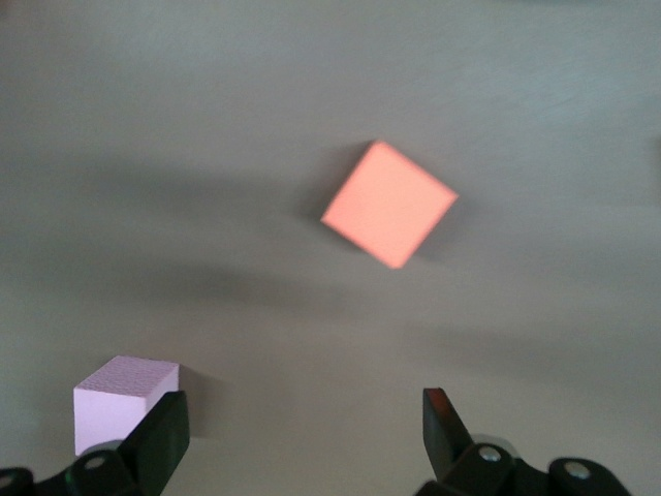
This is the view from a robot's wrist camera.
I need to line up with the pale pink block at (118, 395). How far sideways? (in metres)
0.154 m to the left
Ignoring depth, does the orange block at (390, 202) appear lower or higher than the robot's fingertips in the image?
higher
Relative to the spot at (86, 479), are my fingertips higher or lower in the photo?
higher
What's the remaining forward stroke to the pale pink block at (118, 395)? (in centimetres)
13.7 cm
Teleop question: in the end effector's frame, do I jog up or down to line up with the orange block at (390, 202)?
up
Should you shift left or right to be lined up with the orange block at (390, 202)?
right
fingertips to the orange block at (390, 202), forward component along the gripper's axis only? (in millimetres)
90 mm
